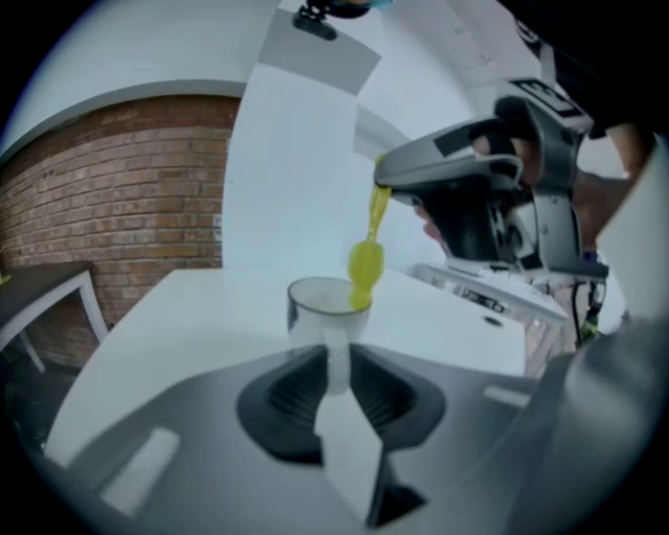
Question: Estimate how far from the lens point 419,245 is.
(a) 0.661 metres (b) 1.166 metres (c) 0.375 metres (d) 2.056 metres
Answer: (b) 1.166 metres

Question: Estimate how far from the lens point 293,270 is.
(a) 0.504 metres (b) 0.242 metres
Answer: (a) 0.504 metres

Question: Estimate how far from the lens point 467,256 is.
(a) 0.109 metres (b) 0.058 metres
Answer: (a) 0.109 metres

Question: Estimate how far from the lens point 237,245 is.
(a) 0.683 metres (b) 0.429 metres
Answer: (b) 0.429 metres

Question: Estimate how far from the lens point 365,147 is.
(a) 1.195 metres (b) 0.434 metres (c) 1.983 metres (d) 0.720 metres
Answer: (d) 0.720 metres

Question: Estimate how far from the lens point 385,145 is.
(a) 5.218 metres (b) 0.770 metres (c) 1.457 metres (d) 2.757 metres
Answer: (b) 0.770 metres

